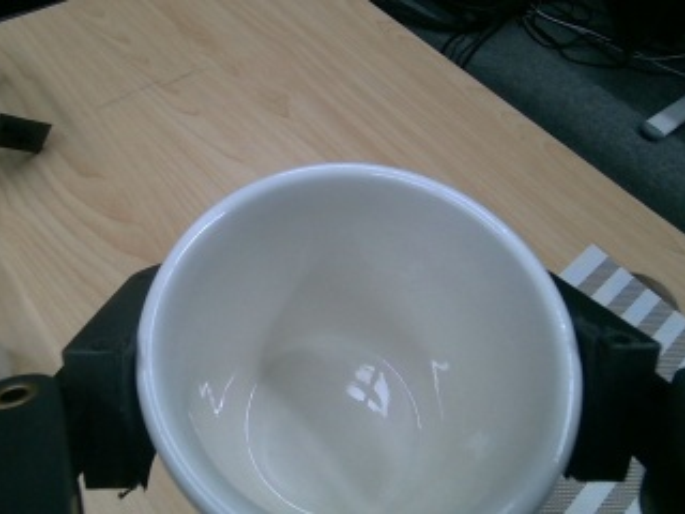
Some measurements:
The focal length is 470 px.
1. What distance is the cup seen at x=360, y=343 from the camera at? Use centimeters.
~10.9 cm
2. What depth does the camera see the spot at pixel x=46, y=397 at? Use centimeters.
~5.9 cm
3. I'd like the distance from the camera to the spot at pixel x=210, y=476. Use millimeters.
~61 mm
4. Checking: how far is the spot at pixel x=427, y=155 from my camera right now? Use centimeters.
~40.0 cm
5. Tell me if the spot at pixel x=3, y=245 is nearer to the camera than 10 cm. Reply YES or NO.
NO
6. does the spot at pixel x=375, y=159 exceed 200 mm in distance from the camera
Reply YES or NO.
YES
